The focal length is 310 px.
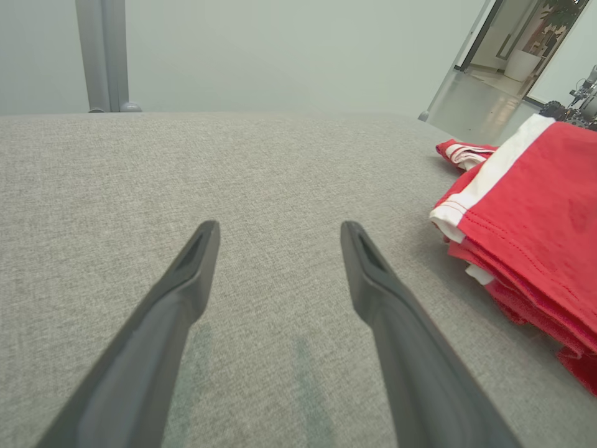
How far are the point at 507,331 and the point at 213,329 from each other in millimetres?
167

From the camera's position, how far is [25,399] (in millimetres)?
85

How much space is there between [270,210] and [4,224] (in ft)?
0.44

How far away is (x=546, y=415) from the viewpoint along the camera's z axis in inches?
5.93

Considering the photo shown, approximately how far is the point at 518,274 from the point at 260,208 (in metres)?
0.15

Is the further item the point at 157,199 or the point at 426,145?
the point at 426,145

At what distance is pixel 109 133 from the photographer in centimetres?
19.4

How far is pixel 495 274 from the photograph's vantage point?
0.18m

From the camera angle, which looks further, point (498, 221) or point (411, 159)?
point (411, 159)

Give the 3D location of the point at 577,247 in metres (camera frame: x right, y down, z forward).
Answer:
(0.164, 0.014, 0.187)

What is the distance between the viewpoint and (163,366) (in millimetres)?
65

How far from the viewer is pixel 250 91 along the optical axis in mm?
654

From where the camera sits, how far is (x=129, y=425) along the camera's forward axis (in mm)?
53

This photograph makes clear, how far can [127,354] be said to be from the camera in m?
0.06

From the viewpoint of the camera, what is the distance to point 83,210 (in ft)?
0.46

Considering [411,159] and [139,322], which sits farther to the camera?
[411,159]

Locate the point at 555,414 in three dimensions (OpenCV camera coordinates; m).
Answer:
(0.124, 0.092, 0.153)

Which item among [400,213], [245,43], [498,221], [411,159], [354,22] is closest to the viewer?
[498,221]

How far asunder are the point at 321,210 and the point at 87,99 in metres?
0.49

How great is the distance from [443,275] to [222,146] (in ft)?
0.59

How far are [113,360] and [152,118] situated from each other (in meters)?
0.22

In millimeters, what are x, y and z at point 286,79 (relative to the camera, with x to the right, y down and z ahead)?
(-25, -331, 687)

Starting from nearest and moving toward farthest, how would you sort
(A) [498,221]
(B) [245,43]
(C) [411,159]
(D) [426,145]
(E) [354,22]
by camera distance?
(A) [498,221], (C) [411,159], (D) [426,145], (B) [245,43], (E) [354,22]
